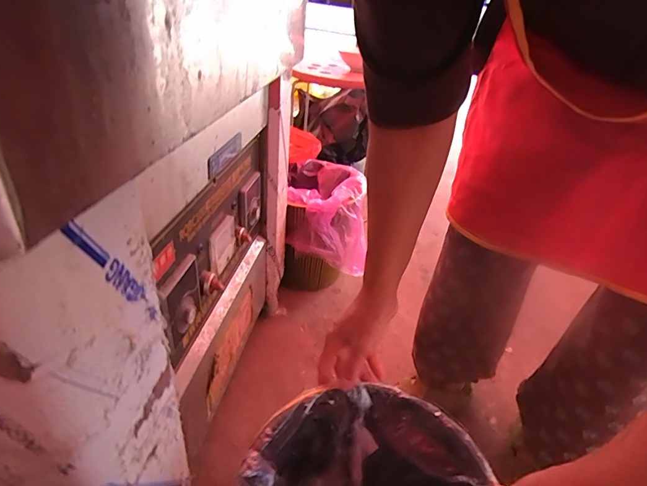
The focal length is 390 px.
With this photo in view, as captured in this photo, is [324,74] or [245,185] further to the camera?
[324,74]

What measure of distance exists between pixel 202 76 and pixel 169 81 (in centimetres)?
4.9

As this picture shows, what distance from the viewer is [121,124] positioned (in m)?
0.219

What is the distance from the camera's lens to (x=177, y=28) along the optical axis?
0.252 metres

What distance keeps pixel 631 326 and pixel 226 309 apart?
1.648ft

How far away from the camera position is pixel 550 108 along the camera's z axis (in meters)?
0.415

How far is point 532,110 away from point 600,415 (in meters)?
0.373

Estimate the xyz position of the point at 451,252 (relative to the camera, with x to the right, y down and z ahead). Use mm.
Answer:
(194, 15, 586)

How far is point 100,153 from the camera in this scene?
208 mm

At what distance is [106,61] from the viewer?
0.197 metres

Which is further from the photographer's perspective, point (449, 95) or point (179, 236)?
point (179, 236)

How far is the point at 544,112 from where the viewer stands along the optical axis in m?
0.417

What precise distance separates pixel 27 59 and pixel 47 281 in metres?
0.110

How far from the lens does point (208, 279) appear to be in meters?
0.495

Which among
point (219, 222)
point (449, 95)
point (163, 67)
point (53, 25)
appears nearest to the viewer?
point (53, 25)

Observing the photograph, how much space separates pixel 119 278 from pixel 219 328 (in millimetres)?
310

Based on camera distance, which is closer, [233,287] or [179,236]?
[179,236]

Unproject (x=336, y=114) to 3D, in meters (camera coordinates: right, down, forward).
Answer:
(0.055, -0.521, 1.591)

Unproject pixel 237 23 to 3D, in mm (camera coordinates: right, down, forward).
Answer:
(-75, -192, 347)

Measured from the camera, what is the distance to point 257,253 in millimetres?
710

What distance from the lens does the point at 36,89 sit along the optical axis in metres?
0.163

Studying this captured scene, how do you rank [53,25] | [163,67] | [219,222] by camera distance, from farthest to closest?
[219,222]
[163,67]
[53,25]

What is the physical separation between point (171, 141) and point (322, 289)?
2.551 ft
